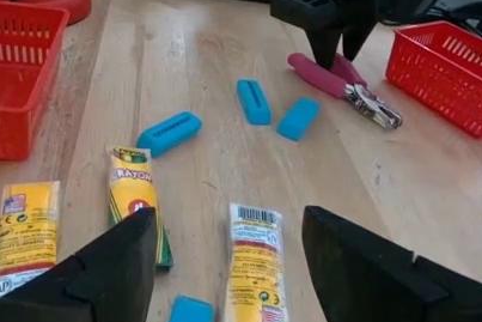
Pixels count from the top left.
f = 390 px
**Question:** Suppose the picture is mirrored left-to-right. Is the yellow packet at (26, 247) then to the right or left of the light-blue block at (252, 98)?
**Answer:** Right.

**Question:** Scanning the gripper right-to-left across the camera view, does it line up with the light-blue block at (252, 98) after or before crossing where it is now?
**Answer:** Before.

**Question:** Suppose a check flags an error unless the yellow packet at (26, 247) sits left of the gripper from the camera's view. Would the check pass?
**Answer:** Yes.

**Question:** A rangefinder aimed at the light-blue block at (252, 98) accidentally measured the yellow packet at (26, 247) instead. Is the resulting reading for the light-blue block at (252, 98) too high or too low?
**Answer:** Too low.

